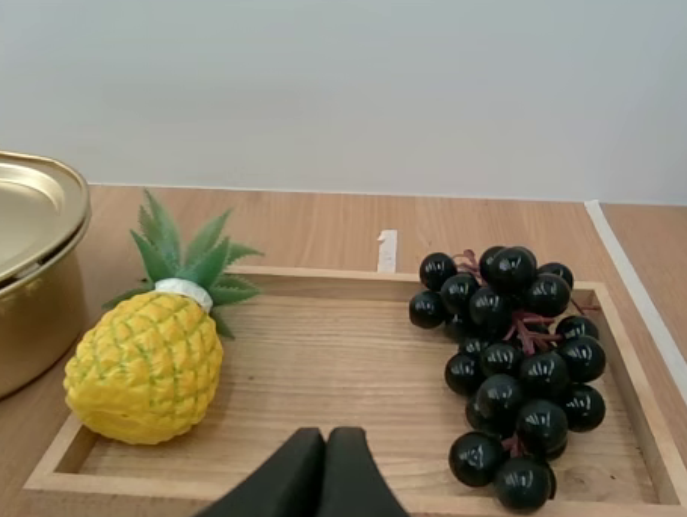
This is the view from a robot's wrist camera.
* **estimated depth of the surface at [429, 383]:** 29.0 cm
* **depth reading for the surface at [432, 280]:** 30.8 cm
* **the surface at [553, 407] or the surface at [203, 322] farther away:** the surface at [203, 322]
